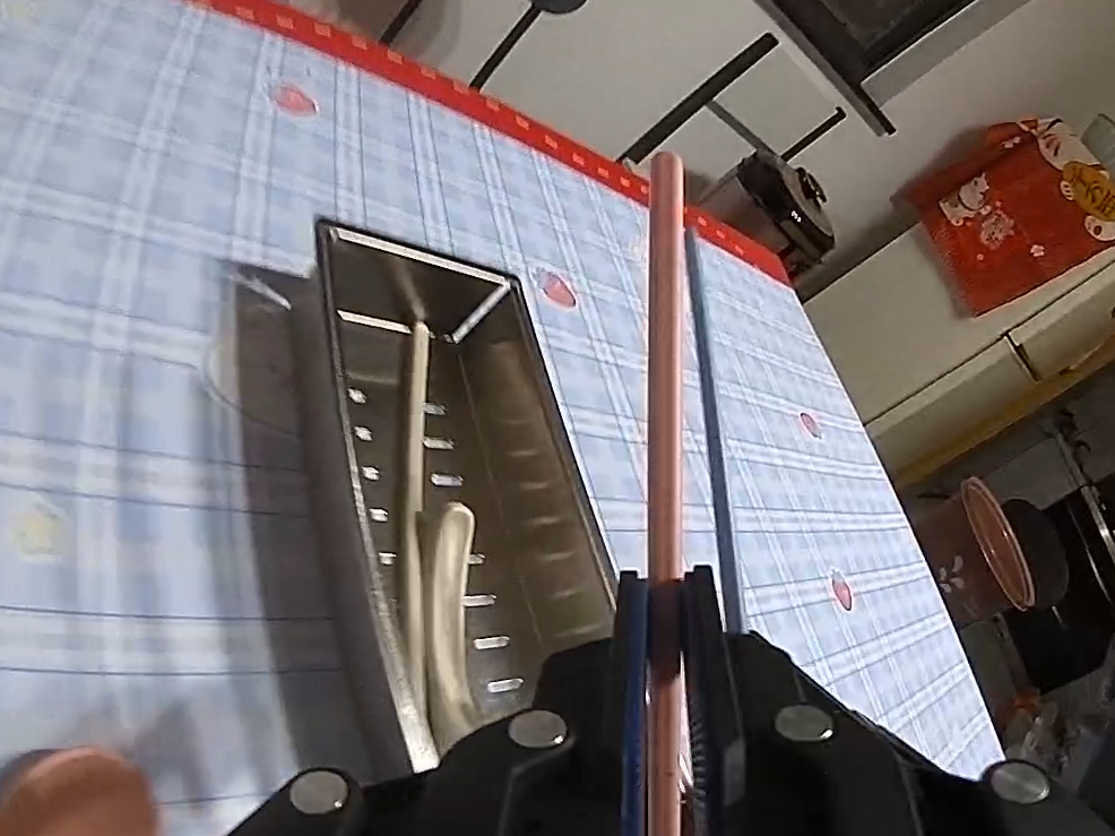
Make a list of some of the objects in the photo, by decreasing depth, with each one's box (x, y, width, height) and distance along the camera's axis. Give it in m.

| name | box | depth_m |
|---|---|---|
| white cabinet | [865, 336, 171, 133] | 1.770 |
| pink bucket | [914, 479, 121, 145] | 1.022 |
| beige spoon | [423, 501, 60, 255] | 0.195 |

